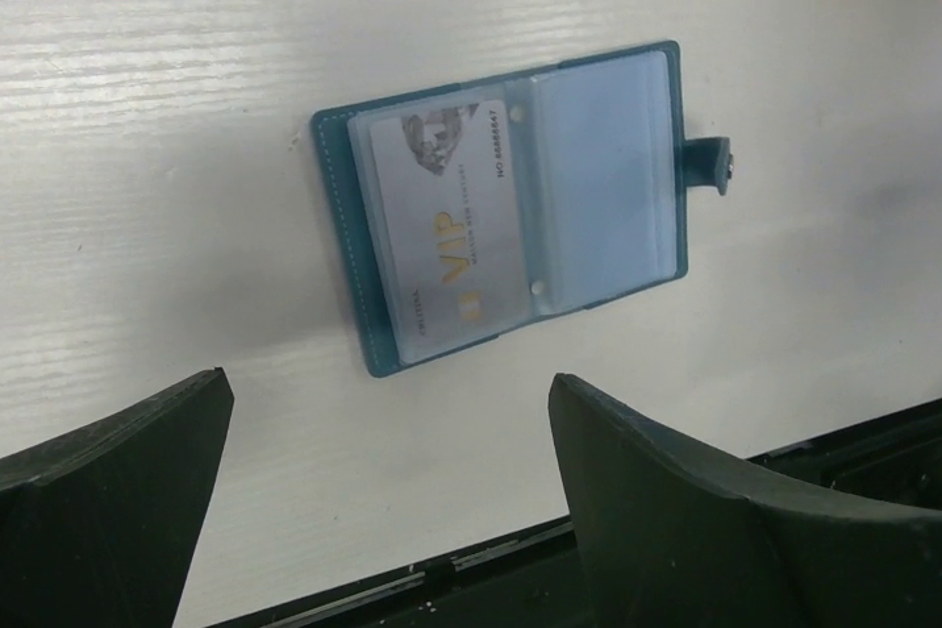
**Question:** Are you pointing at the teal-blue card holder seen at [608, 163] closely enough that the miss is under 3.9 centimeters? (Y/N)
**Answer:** N

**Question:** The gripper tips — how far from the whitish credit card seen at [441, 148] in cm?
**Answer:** 9.9 centimeters

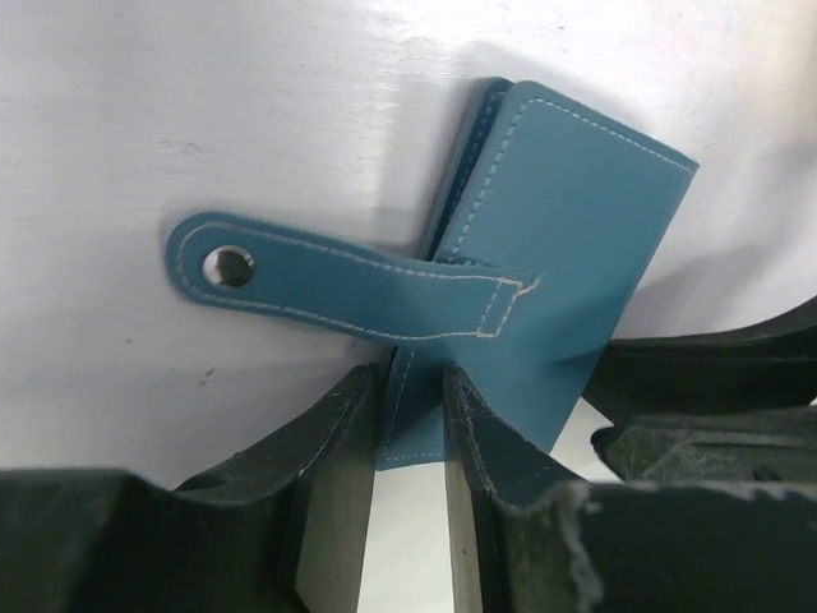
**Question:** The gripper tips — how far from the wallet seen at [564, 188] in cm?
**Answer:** 6.2 centimeters

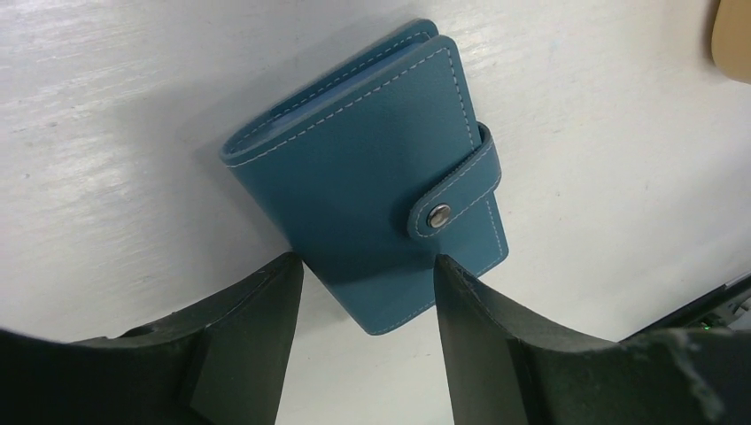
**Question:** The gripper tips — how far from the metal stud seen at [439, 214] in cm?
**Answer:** 3.4 centimeters

